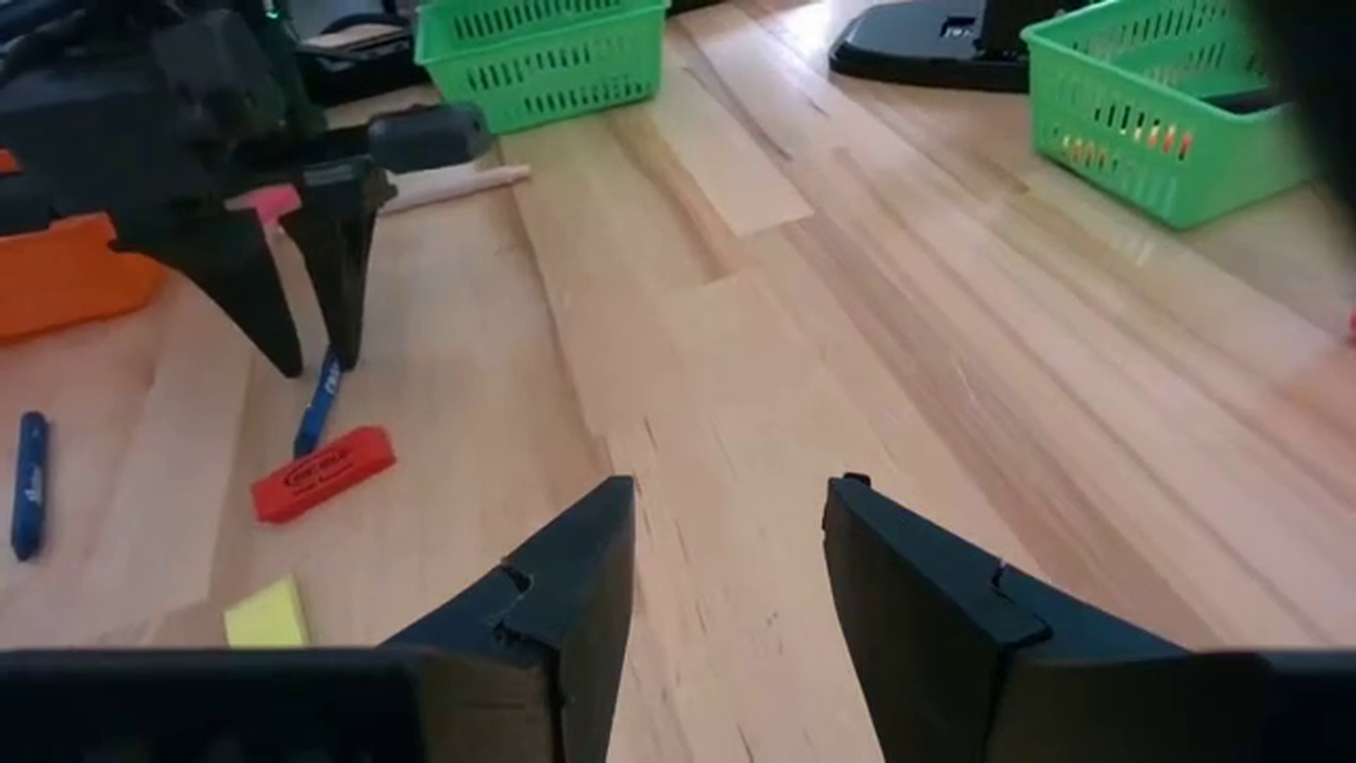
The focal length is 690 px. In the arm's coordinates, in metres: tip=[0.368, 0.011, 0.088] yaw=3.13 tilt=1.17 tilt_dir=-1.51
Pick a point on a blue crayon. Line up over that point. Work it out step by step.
Blue crayon: at (34, 420)
Spot straight below the gripper: (772, 728)
Offset right in the image ~ -0.308 m
Offset up in the image ~ 0.136 m
Image right, in the arm's axes = (cos(yaw), sin(yaw)) = (cos(3.13), sin(3.13)) = (-1.000, 0.012)
Image up, in the arm's axes = (-sin(yaw), cos(yaw)) = (-0.012, -1.000)
Move = offset right * image right + offset up * image up = -0.308 * (-1.000, 0.012) + 0.136 * (-0.012, -1.000) = (0.306, -0.140) m
Goal = tip + move = (0.368, 0.011) + (0.306, -0.140) = (0.674, -0.129) m
Length of the move = sqrt(0.306**2 + (-0.140)**2) = 0.337 m
Already lined up (within 0.02 m)? 0.337 >= 0.02, so no
